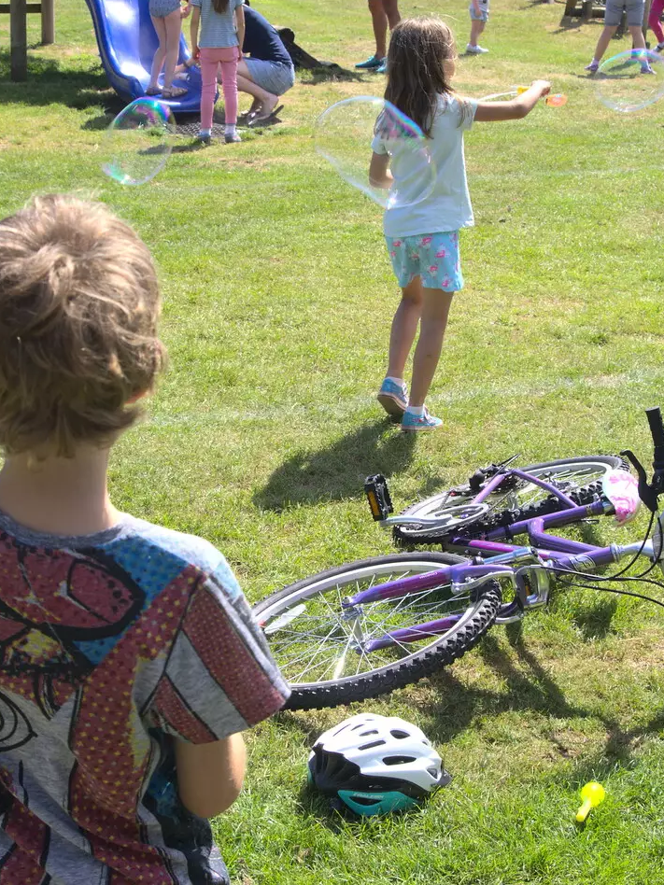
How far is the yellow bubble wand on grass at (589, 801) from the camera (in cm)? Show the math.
Edge pixels: (604, 788), (575, 818)
True span ≈ 12.1 cm
Span in pixels = sqrt((604 - 575)^2 + (818 - 788)^2) = 42 px
Focal length ≈ 1240 px
Distance from the camera = focal length * true span / span in pixels = 1240 * 12.1 / 42 = 357.2 cm
